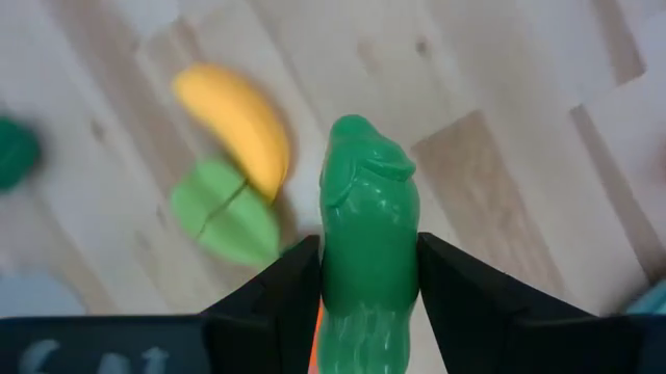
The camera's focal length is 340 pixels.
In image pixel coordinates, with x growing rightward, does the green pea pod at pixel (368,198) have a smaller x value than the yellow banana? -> No.
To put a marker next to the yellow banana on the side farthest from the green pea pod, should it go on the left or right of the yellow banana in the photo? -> Left.
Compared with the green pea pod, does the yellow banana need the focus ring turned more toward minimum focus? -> No.
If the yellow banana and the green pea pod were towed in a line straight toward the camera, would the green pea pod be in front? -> Yes.
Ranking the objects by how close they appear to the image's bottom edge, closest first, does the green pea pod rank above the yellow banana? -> Yes.
